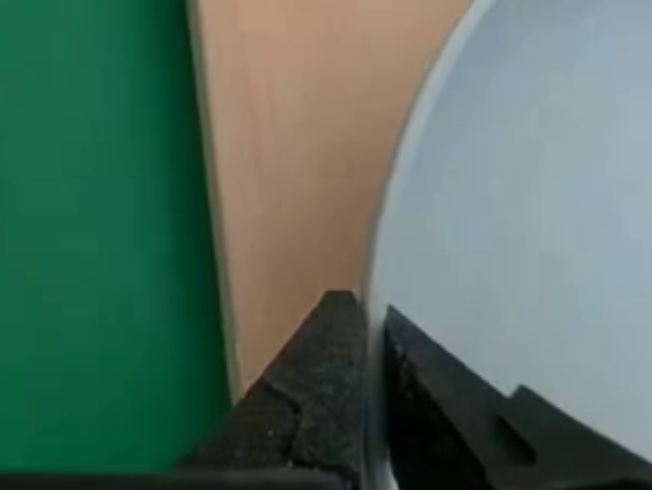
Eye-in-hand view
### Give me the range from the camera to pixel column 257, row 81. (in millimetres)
Approx. 163 mm

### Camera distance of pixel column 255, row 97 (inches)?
Approx. 6.4 in

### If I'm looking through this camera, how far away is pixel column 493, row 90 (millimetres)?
Approx. 133 mm

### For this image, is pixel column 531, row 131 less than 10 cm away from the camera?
No

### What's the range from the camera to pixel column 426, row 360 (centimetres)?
Approx. 8.4 cm

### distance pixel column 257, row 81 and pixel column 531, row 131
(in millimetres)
Approx. 61 mm

